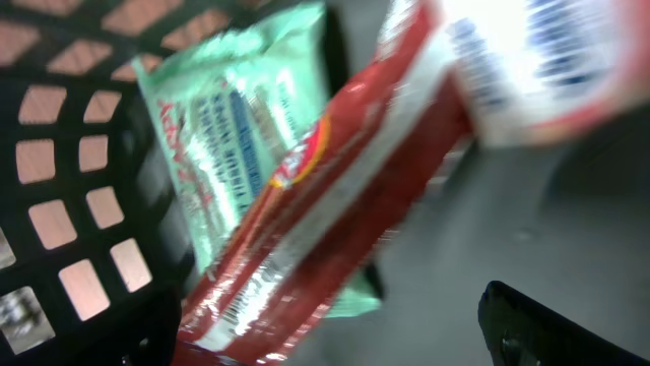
- Within 2.4 centimetres, is the end effector aimed at the pale green pouch located at (236, 93)?
- no
- After a 3 centimetres push forward along its pointing axis, is the end effector still shy of the pale green pouch located at (236, 93)?
- yes
